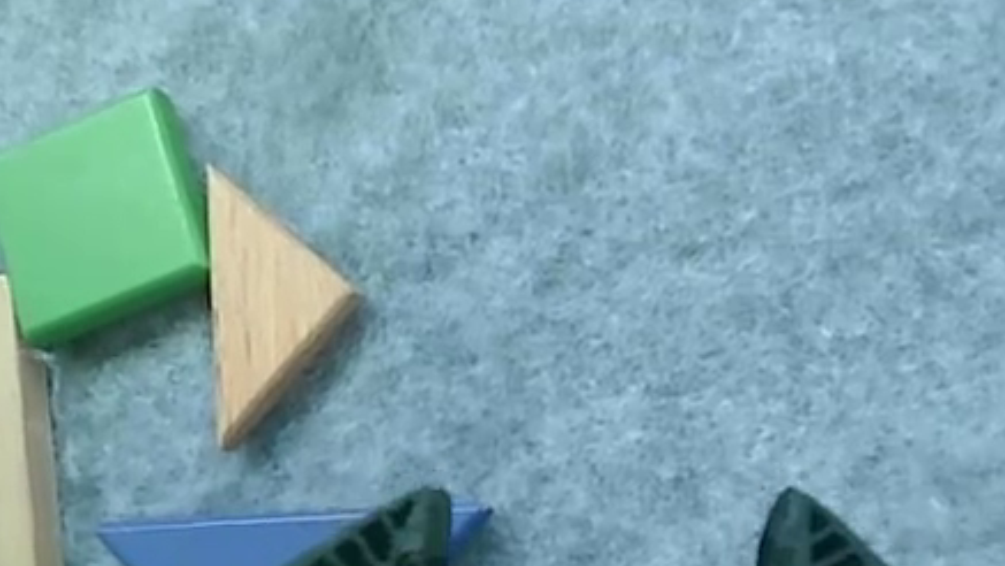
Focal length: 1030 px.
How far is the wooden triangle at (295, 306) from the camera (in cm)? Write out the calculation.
Real size ≈ 2.5 cm
Opposite edges: (212, 308), (360, 305)
Size in the image = √((360 − 212)² + (308 − 305)²) = 148 px
Depth = focal length × real size / size in the image = 1030 × 2.5 / 148 = 17.4 cm
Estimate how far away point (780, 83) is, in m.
0.171
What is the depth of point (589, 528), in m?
0.168
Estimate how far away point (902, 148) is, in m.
0.167
